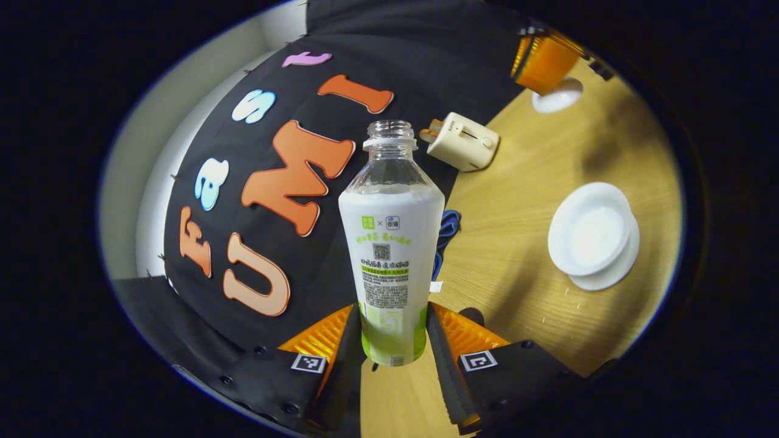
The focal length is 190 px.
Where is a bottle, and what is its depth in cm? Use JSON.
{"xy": [391, 201], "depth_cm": 8.9}
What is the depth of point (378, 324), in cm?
11.3
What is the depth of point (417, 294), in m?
0.110
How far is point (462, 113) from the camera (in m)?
0.530
